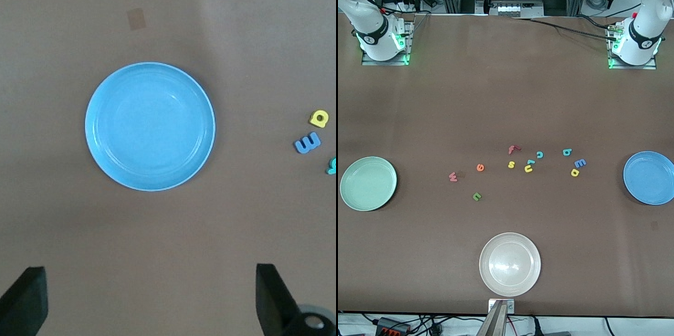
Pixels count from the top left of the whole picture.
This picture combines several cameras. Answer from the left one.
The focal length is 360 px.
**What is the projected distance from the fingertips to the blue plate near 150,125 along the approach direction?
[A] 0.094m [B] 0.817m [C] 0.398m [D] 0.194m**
[C] 0.398m

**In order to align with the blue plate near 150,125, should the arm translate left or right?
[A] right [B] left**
[B] left

